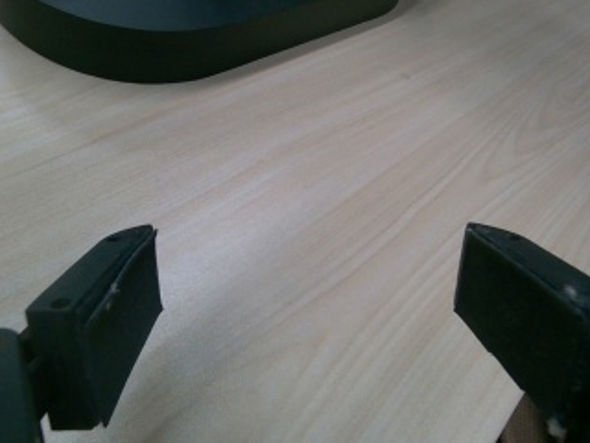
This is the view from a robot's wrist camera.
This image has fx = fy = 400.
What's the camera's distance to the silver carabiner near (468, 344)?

I don't see the silver carabiner anywhere in the frame.

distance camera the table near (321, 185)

19.0 cm

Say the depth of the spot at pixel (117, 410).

12.0 cm

